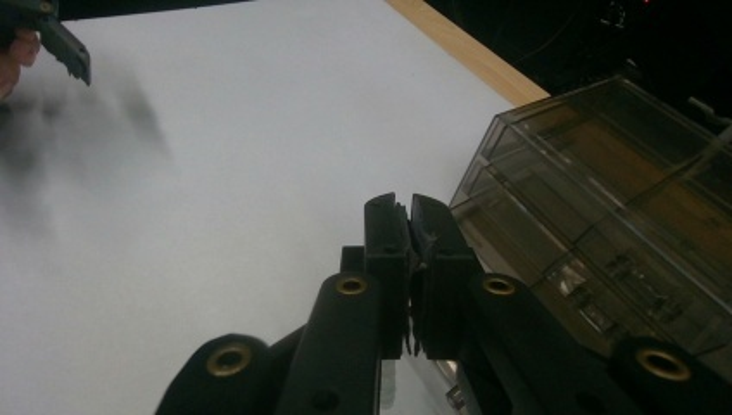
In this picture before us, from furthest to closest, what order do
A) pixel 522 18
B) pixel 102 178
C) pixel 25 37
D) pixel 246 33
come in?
pixel 522 18 → pixel 246 33 → pixel 102 178 → pixel 25 37

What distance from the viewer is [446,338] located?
0.259 ft

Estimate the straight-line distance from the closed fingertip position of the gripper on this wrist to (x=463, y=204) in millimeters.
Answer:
180

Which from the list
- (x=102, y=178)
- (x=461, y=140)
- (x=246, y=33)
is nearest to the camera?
(x=102, y=178)

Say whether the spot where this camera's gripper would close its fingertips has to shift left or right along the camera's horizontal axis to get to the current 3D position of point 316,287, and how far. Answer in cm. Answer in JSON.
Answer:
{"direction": "left", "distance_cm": 4.2}

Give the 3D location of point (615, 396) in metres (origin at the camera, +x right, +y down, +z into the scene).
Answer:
(0.032, 0.024, 0.048)

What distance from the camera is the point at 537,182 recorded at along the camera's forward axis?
0.221m

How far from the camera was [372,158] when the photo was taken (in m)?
0.337

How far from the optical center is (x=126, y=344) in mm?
216

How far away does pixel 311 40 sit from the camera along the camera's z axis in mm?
445

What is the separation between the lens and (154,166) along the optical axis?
0.299 m

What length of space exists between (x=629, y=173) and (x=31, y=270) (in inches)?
16.58

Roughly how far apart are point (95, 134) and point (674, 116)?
1.453 ft

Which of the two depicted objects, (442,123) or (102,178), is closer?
(102,178)

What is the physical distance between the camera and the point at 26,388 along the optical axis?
0.197 metres

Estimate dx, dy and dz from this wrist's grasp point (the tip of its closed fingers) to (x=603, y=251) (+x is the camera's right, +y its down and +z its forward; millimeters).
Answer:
(118, 17, 86)

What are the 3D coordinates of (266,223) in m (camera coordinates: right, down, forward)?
(-0.073, 0.013, 0.280)

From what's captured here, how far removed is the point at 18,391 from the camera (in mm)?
196

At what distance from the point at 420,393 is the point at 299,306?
91mm

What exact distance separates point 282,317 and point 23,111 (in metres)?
0.294

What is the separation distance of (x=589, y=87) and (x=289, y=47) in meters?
0.314

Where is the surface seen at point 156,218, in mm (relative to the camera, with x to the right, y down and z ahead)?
(-151, 8, 271)

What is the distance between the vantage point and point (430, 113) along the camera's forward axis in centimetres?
38.9

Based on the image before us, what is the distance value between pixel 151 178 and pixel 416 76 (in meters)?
0.293

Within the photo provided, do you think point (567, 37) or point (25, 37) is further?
point (567, 37)

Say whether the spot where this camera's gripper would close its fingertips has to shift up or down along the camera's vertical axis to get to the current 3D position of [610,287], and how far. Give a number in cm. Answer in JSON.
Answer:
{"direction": "down", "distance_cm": 3.7}
